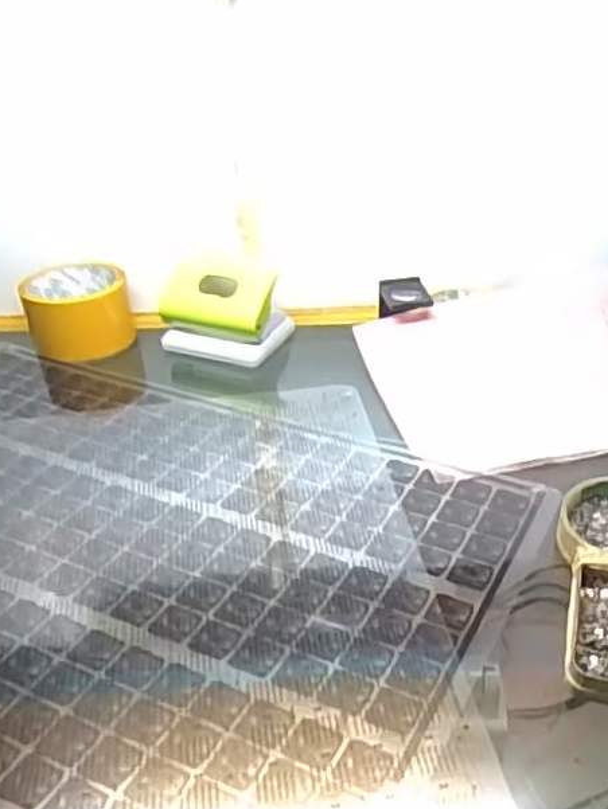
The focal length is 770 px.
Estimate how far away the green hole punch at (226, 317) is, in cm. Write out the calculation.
Endpoints: (160, 316), (290, 316)
Real size ≈ 11.6 cm
Size in the image = 290 - 160 = 130 px
Depth = focal length * real size / size in the image = 770 * 11.6 / 130 = 68.7 cm
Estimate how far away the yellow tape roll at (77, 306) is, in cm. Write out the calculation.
Endpoints: (22, 311), (132, 311)
Real size ≈ 9.8 cm
Size in the image = 132 - 22 = 110 px
Depth = focal length * real size / size in the image = 770 * 9.8 / 110 = 68.6 cm
